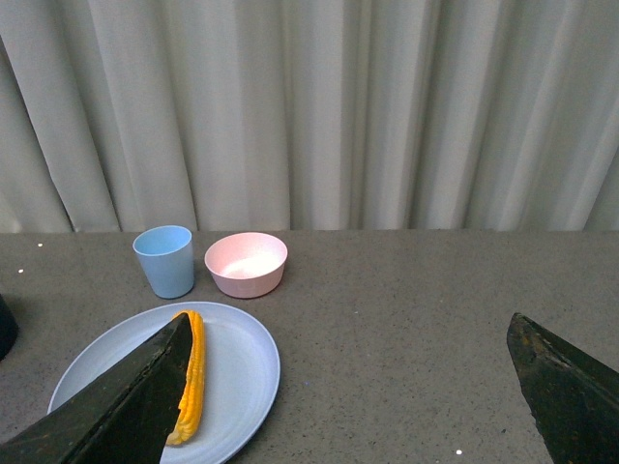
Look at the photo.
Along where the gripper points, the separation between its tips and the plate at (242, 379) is 8 in.
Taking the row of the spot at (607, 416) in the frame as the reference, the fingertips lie above it.
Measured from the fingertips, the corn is 12 in away.
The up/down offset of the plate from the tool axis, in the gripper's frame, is 11 in down.
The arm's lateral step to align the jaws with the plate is 3 in to the left.
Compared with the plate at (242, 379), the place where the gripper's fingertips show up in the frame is higher.
